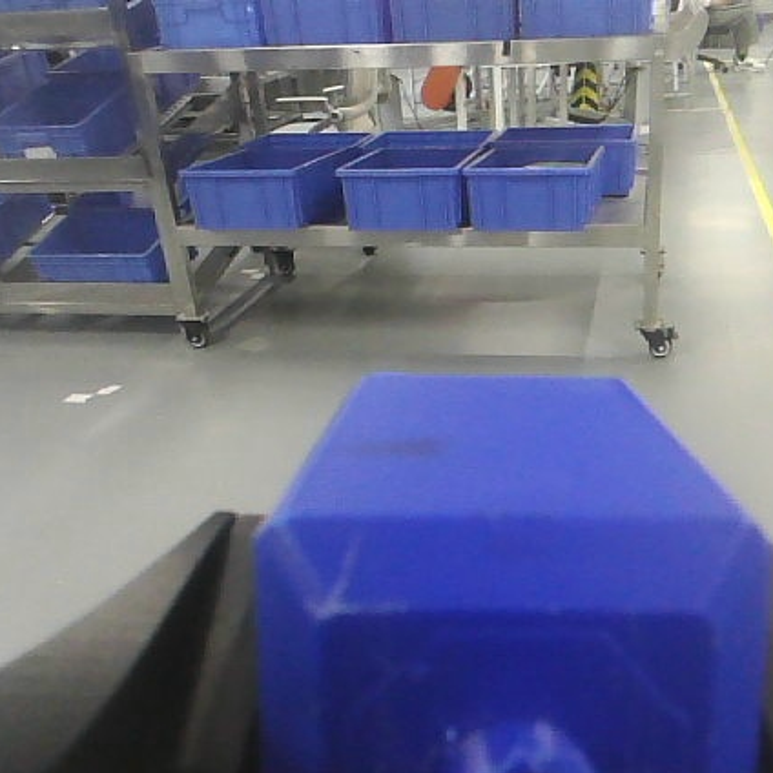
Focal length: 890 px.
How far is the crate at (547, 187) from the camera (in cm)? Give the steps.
Actual span ~ 35.5 cm
Edge pixels: (467, 187), (598, 187)
Span in the image = 598 - 467 = 131 px
Distance = focal length * actual span / span in the image = 890 * 35.5 / 131 = 241.2 cm
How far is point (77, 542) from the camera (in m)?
1.895
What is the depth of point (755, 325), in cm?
271.2
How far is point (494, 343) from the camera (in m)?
2.715
